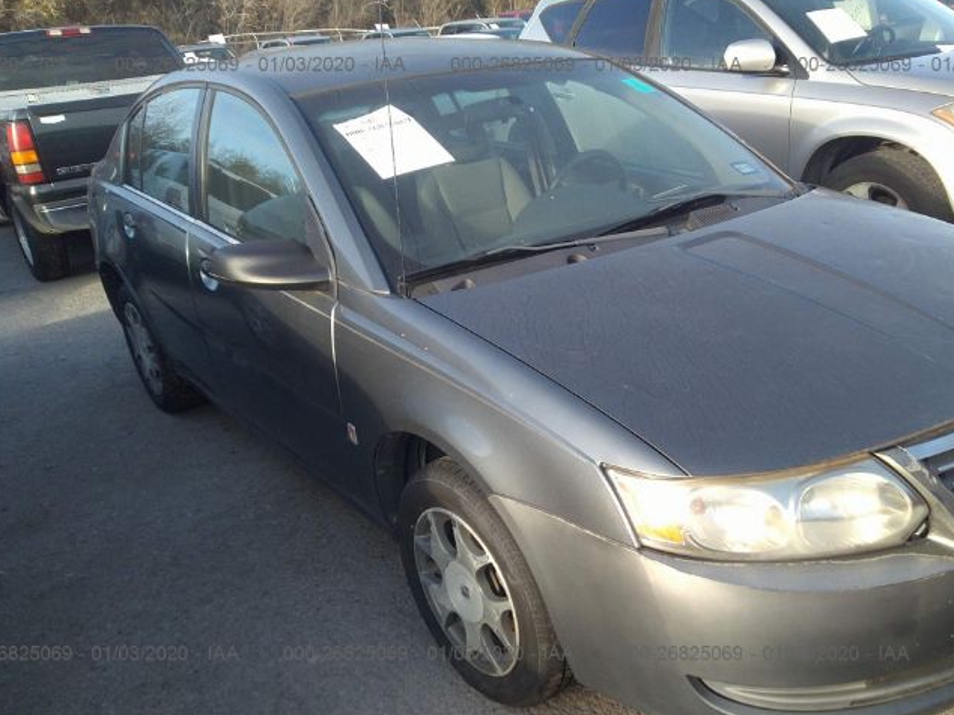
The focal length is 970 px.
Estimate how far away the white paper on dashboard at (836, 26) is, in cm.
570.3
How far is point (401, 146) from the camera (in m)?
2.94
